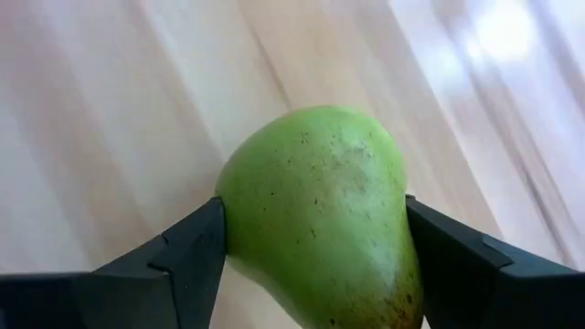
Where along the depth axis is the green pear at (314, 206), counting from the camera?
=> The green pear at (314, 206) sits about 8.0 centimetres away.
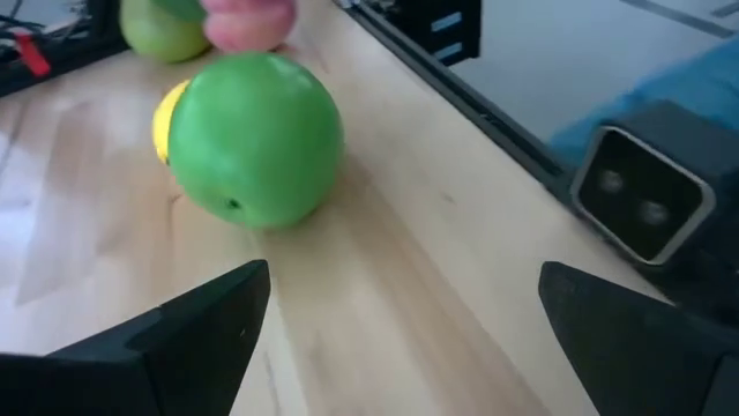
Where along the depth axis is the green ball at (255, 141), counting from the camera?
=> The green ball at (255, 141) sits about 15.2 centimetres away.
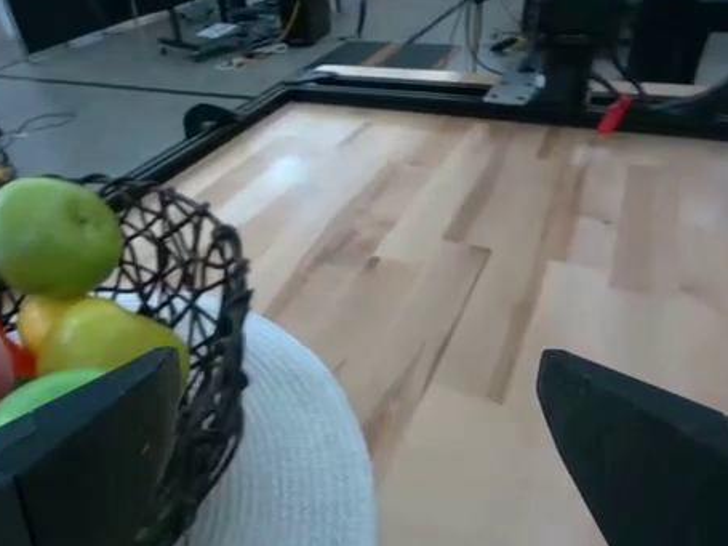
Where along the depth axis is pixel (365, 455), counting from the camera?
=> Pixel (365, 455) sits about 29.3 centimetres away.
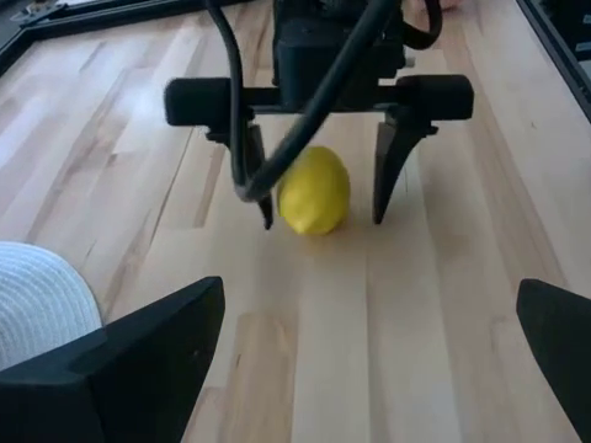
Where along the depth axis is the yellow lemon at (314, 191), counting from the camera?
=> The yellow lemon at (314, 191) sits about 28.0 centimetres away.
